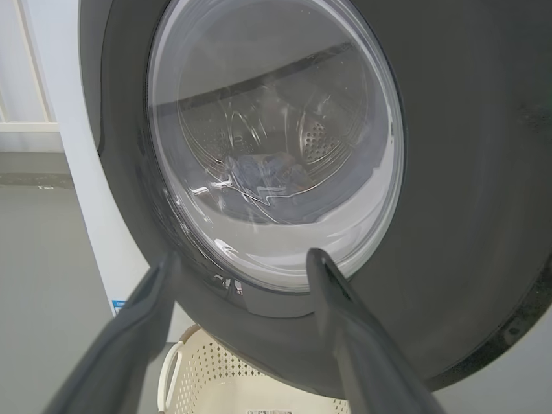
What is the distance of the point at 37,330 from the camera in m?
0.60

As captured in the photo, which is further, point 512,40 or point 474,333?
point 474,333

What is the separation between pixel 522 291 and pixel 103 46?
1.289 feet

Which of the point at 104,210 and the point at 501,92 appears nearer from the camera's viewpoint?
the point at 501,92

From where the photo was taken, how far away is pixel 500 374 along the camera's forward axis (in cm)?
59.1

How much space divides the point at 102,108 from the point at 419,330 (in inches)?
14.54

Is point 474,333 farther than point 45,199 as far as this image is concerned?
No

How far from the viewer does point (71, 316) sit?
2.107 feet

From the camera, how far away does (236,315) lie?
1.124 ft

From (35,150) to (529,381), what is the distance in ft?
5.00

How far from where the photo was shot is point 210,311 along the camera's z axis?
0.36m

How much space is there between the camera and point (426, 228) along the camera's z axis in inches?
8.23

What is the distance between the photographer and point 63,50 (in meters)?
0.33

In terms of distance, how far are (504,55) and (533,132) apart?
37 mm

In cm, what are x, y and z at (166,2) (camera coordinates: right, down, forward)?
(-10.9, -20.4, 29.9)

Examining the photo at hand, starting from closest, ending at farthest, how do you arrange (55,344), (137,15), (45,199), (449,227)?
(449,227), (137,15), (55,344), (45,199)

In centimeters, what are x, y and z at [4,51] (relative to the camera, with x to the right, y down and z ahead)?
(-85.9, -49.4, 90.0)

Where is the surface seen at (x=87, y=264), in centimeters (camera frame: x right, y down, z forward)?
(-47.9, 14.7, 76.4)

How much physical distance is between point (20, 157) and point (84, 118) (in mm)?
993

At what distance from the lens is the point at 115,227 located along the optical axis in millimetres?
455

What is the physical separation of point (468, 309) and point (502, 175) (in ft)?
0.28

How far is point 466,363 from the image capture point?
209mm

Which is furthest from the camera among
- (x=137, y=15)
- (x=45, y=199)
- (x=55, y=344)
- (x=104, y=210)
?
(x=45, y=199)
